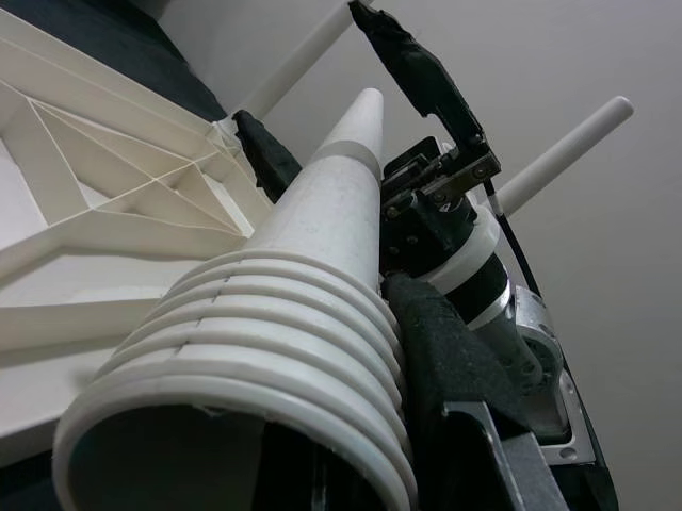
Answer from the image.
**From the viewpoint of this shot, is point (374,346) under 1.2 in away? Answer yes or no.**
No.

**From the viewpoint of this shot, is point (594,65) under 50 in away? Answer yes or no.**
Yes.

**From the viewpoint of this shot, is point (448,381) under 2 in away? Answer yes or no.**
No.

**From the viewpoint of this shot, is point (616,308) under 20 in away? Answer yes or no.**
No.

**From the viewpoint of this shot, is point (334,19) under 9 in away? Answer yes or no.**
No.

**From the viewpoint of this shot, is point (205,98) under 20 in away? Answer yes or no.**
No.

